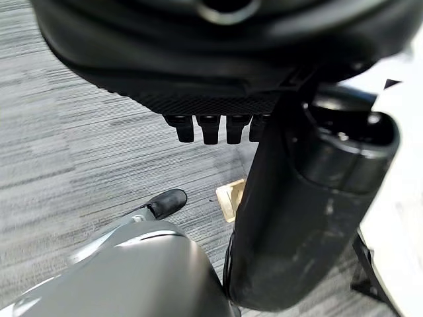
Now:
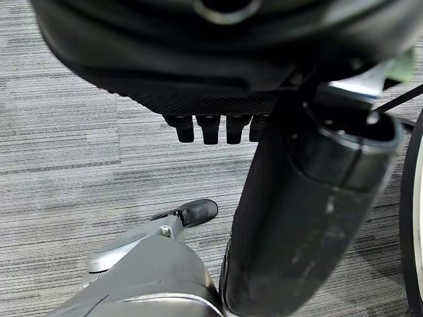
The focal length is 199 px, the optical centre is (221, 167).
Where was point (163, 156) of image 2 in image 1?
[120, 154]
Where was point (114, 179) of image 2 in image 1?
[72, 187]
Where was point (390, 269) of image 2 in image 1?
hidden
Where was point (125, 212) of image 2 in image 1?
[93, 218]
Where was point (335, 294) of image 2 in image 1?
hidden
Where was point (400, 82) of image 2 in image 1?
on the gripper
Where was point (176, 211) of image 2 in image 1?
[145, 205]
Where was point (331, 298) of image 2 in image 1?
hidden
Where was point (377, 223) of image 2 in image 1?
hidden
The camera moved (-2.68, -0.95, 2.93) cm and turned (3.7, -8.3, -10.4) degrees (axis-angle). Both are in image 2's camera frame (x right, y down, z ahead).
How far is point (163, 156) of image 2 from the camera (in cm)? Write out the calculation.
Match in image 1: (120, 154)
Lens distortion: small
Without the rotation = (120, 154) rotated by (-3.7, 8.3, 10.4) degrees = (157, 153)
Shift in x = 157 - 163 = -6 px, too small to triangulate
Depth ≈ 59.9 cm
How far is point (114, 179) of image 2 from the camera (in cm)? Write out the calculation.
Match in image 1: (72, 187)
Lens distortion: small
Without the rotation = (72, 187) rotated by (-3.7, 8.3, 10.4) degrees = (110, 175)
Shift in x = 110 - 114 = -4 px, too small to triangulate
Depth ≈ 57.3 cm
